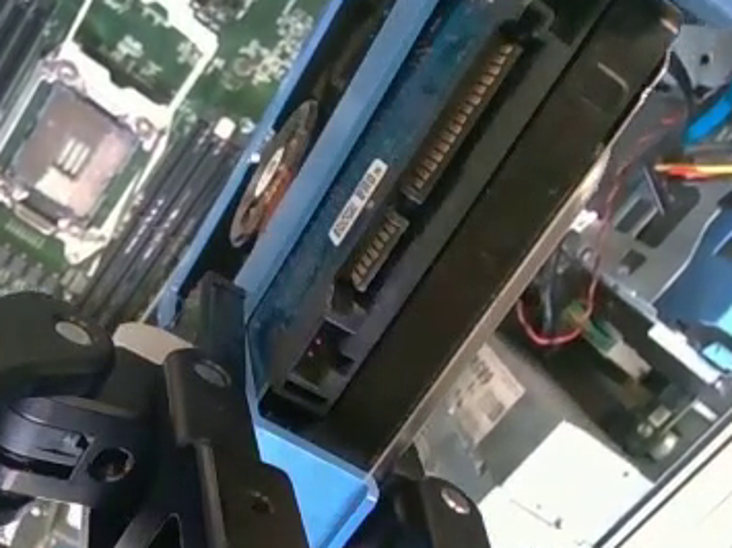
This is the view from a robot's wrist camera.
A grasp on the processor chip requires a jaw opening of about 4.9 centimetres.
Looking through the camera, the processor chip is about 44.8 centimetres away.
